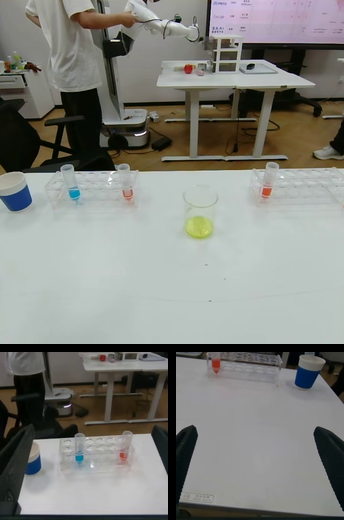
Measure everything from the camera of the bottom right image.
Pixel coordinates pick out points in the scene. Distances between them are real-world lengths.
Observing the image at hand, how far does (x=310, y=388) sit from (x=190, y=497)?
50.5 centimetres

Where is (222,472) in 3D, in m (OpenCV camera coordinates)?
(-0.064, 0.061, 0.250)

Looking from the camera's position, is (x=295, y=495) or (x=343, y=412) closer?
(x=295, y=495)

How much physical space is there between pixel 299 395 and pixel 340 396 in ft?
6.74

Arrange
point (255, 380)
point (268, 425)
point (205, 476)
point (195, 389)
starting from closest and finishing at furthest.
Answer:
point (205, 476), point (268, 425), point (195, 389), point (255, 380)

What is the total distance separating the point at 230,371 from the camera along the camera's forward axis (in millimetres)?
511

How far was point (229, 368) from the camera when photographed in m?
0.49

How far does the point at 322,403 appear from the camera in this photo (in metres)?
0.48

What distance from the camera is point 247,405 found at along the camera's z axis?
16.28 inches

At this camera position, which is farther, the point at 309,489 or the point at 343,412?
the point at 343,412

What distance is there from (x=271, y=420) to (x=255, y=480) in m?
0.17

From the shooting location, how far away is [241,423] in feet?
1.16

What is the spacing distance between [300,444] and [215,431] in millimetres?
184

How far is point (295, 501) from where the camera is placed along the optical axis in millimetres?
237

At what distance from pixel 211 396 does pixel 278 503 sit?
1.075 feet

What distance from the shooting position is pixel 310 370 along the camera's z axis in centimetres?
47.9

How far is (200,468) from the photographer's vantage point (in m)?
0.25

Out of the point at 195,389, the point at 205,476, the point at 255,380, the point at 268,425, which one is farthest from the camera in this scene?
the point at 255,380

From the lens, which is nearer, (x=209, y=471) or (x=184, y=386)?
(x=209, y=471)

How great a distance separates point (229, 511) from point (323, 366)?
11.693 feet

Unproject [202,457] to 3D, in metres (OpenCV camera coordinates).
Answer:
(-0.103, 0.039, 0.263)

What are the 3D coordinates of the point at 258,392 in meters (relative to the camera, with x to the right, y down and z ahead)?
(-0.006, -0.135, 0.474)

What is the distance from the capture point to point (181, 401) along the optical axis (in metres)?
0.38
